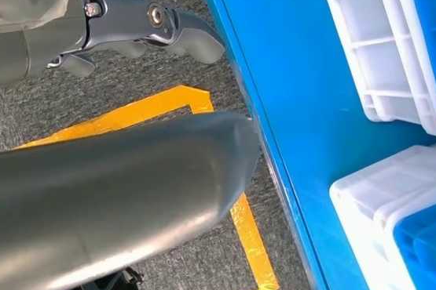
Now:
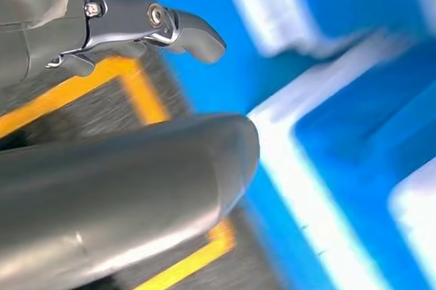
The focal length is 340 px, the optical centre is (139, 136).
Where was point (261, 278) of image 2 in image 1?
out of view
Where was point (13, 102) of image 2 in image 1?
[79, 116]
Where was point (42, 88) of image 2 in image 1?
[109, 106]
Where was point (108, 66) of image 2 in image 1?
[179, 93]
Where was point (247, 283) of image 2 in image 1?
out of view
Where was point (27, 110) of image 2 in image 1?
[91, 126]
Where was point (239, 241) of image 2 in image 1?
out of view
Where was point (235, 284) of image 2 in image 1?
out of view
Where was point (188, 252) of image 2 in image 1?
out of view
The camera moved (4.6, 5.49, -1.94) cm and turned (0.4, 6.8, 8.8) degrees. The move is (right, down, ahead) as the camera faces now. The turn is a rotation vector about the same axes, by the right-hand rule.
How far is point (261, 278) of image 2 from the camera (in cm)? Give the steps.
Same point in image 1: out of view, so can't triangulate
Estimated depth ≈ 75.4 cm
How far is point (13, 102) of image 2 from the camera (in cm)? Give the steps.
Same point in image 1: (79, 116)
Lens distortion: small
Corrected for the turn = (79, 116) rotated by (-0.4, -6.8, -8.8) degrees = (34, 131)
Shift in y = 131 − 102 = 29 px
Pixels from centre = 131 − 136 = -5 px
Depth = (focal length × move down − pixels from centre × move ahead) ÷ shift = (340 × 5.49 − (-5) × (-1.94)) ÷ 29 = (1866.6 − 9.7) ÷ 29 = 1856.9 ÷ 29 = 64.0 cm
